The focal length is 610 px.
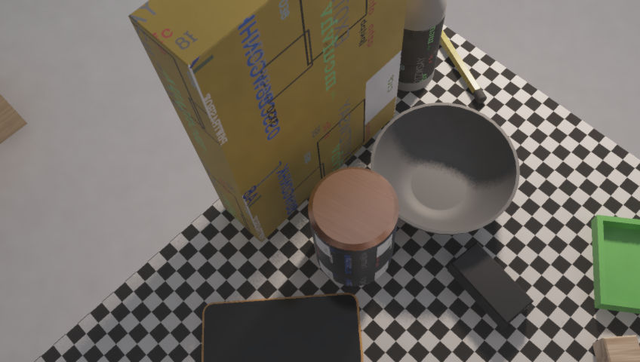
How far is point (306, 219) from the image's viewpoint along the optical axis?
0.610 meters

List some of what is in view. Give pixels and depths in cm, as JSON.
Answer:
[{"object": "box", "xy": [275, 90], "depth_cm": 43.0}, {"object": "block", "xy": [489, 285], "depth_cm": 54.7}, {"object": "pencil", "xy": [463, 69], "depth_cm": 66.5}, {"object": "can", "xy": [353, 225], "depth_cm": 48.8}]

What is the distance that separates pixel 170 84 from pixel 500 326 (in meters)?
0.355

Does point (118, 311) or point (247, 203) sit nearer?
point (247, 203)

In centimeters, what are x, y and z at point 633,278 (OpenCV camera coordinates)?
(28.9, 9.0, 56.4)

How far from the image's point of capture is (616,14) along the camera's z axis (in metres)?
1.830

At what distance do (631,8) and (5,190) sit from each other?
6.180 feet

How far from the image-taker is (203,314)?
0.567 meters

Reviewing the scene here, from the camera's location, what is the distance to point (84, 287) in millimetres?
1554

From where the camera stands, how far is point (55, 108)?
1.794 m

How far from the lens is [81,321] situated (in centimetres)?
57.8

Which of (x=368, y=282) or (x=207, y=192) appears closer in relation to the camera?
(x=368, y=282)

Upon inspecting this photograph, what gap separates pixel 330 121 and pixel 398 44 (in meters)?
0.092

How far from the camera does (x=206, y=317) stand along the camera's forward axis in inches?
22.26

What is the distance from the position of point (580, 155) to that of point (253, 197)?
0.340 m

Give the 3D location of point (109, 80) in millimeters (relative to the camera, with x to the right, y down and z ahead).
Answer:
(-629, -300, 1828)

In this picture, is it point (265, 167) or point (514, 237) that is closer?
point (265, 167)

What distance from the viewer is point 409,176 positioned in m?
0.620
